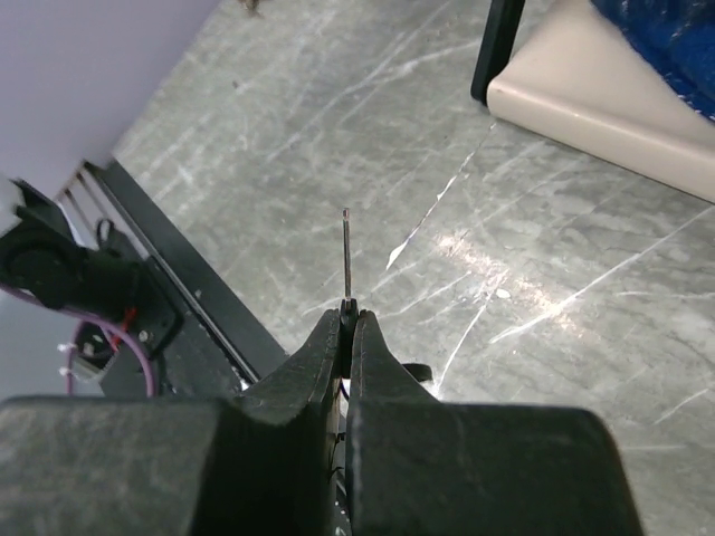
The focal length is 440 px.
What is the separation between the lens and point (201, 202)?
0.482 metres

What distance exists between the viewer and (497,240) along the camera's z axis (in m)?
0.299

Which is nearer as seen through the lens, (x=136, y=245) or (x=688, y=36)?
(x=688, y=36)

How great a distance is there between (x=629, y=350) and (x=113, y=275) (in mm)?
447

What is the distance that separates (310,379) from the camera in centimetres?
8.8

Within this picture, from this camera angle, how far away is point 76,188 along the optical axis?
642 millimetres

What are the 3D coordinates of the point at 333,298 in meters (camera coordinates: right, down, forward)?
(-0.025, 0.026, 0.349)

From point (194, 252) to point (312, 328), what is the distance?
0.186 m

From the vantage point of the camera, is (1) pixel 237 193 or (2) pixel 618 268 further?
(1) pixel 237 193

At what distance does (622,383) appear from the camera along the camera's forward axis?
23.6 centimetres

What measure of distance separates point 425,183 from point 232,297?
0.204 meters

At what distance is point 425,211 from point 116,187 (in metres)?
0.468

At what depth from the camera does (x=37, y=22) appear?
1.770 ft

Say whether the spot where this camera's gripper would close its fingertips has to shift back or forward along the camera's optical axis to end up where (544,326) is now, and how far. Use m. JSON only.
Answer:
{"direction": "forward", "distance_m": 0.116}

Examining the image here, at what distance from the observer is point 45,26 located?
1.791ft

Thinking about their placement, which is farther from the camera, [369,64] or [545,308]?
[369,64]

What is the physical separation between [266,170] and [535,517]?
0.446m

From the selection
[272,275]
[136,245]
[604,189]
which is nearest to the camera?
[604,189]

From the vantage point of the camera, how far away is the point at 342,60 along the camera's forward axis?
1.468ft

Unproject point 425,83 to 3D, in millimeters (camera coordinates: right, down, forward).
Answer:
(52, -159, 381)

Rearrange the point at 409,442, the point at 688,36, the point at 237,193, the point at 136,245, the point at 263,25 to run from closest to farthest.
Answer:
1. the point at 409,442
2. the point at 688,36
3. the point at 237,193
4. the point at 136,245
5. the point at 263,25

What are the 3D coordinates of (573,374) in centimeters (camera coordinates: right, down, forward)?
(11.9, 6.2, 24.9)

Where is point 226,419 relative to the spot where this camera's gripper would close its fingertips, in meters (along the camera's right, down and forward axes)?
(-0.006, -0.006, -0.114)

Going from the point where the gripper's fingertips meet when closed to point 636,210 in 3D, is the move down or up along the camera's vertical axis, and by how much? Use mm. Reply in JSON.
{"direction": "up", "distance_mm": 52}

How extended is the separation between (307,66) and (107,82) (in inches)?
13.34

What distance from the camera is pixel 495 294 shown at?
0.287 metres

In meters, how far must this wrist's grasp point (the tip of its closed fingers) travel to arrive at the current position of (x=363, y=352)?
0.046
